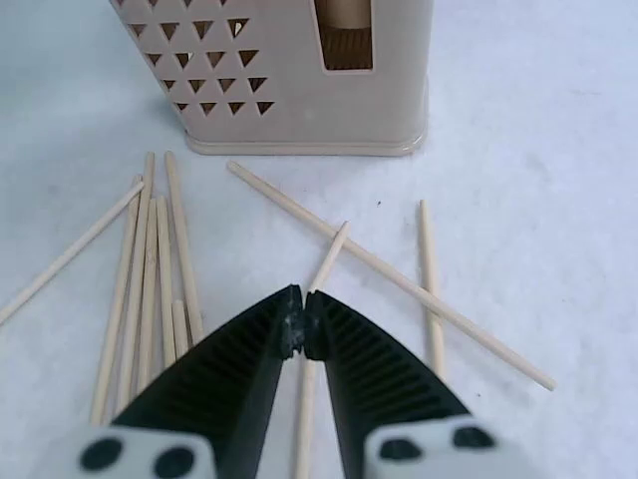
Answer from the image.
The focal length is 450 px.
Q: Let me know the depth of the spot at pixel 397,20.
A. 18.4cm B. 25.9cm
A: A
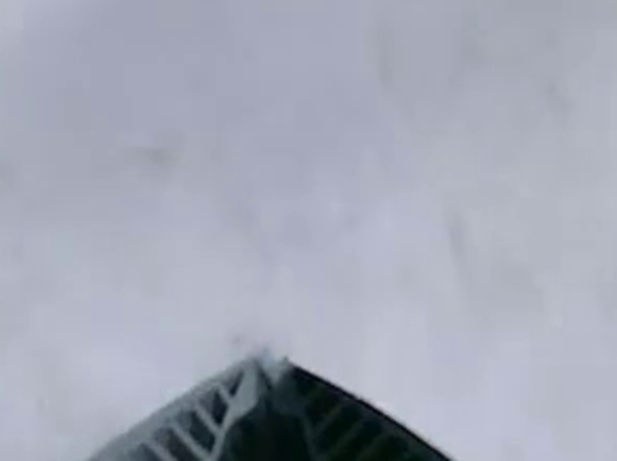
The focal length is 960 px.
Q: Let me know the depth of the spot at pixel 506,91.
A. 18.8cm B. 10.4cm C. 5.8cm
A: A
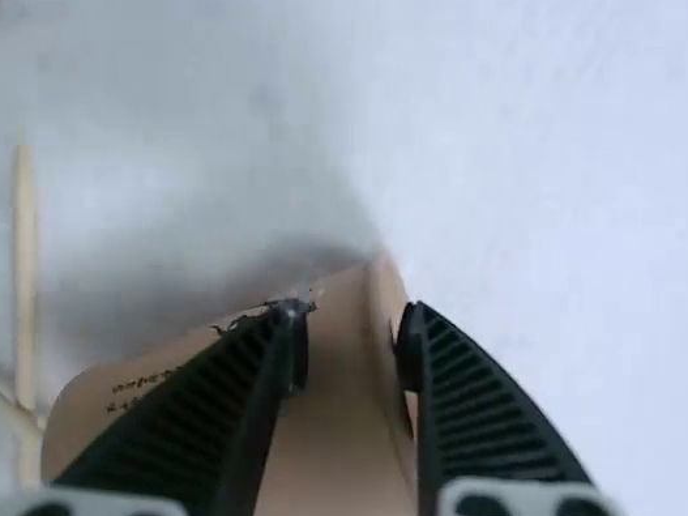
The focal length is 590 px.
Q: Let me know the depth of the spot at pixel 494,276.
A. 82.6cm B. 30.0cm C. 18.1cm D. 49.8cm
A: C
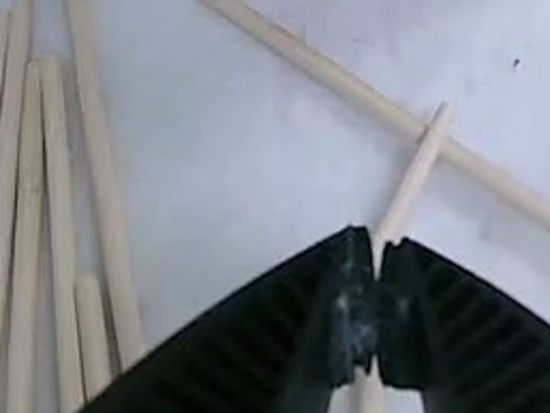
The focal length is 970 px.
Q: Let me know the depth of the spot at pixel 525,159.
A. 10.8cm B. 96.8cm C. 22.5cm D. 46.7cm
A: C
